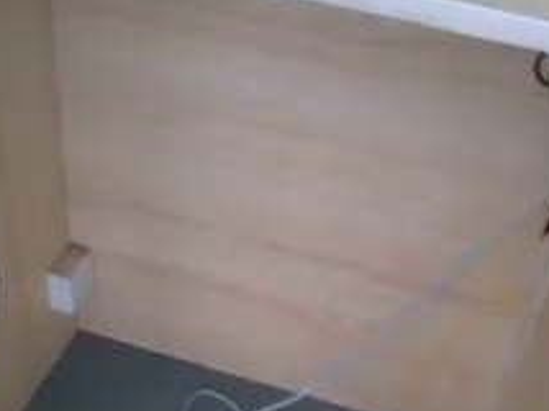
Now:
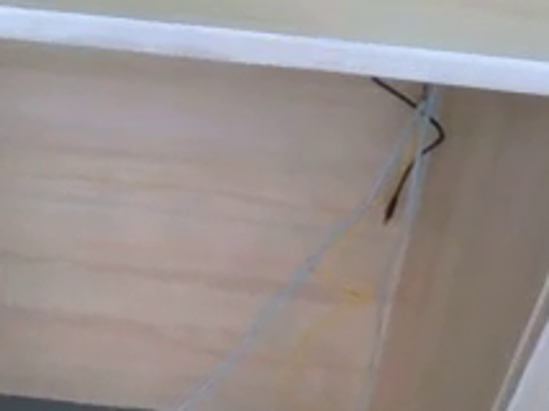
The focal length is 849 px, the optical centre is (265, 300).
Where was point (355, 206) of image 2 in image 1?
[517, 217]
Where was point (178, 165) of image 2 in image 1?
[350, 152]
